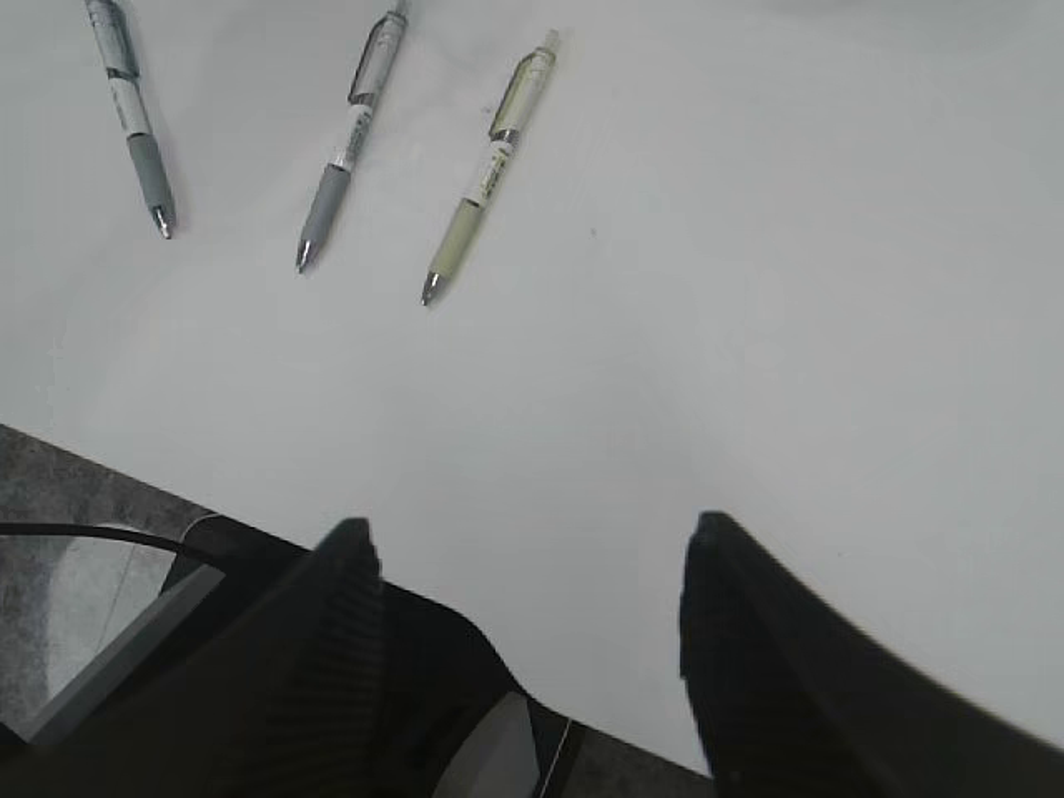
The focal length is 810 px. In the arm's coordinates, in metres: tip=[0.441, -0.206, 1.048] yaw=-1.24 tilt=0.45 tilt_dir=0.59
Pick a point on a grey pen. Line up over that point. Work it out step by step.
Grey pen: at (150, 157)
Where the gripper would land: (586, 426)
Offset right in the picture ≈ -0.219 m
Offset up in the picture ≈ 0.137 m
Picture right, in the arm's axes = (cos(yaw), sin(yaw)) = (cos(-1.24), sin(-1.24)) = (0.325, -0.946)
Picture up, in the arm's axes = (-sin(yaw), cos(yaw)) = (0.946, 0.325)
Move = offset right × picture right + offset up × picture up = -0.219 × (0.325, -0.946) + 0.137 × (0.946, 0.325) = (0.058, 0.252) m
Target = tip + move = (0.441, -0.206) + (0.058, 0.252) = (0.499, 0.046) m
Length of the move = √(0.058² + 0.252²) = 0.259 m
Lined up before moving (within 0.02 m)? 0.259 ≥ 0.02, so no
